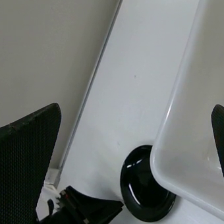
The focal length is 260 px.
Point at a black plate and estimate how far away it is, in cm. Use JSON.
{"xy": [143, 183], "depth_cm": 54.9}
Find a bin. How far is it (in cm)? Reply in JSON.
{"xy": [192, 64], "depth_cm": 41.9}
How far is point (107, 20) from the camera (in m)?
0.82
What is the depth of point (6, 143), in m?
0.09
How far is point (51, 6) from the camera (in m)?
0.69
